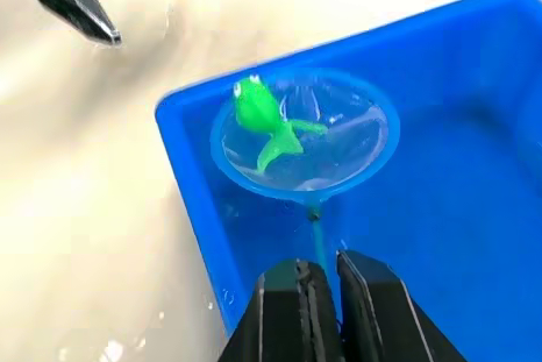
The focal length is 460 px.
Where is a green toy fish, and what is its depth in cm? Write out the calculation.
Location: (256, 106)
Edges: (256, 76), (294, 154)
Size in pixels = sqrt((294 - 256)^2 + (154 - 76)^2) = 87 px
Real size: about 3.4 cm
Distance from the camera = focal length * real size / size in pixels = 460 * 3.4 / 87 = 18.0 cm
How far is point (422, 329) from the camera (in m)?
0.066
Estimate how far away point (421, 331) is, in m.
0.066
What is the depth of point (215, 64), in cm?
32.7
